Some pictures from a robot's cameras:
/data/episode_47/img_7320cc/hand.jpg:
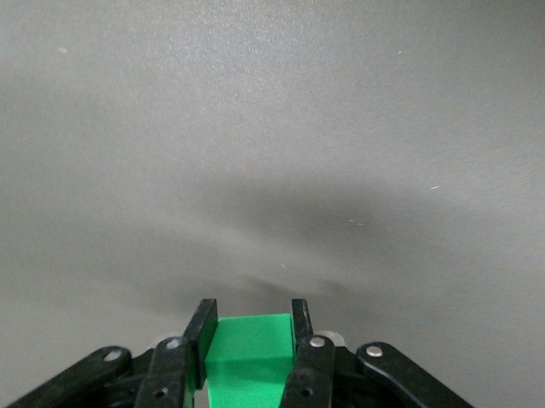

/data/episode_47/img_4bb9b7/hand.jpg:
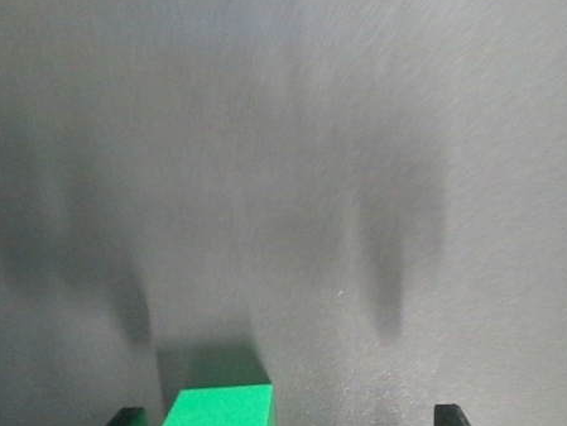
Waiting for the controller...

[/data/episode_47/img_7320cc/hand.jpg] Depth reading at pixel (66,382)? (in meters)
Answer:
0.097m
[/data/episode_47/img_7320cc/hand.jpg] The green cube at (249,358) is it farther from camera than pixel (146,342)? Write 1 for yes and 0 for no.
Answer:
0
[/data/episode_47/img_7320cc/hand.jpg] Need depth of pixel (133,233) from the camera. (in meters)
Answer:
0.208m
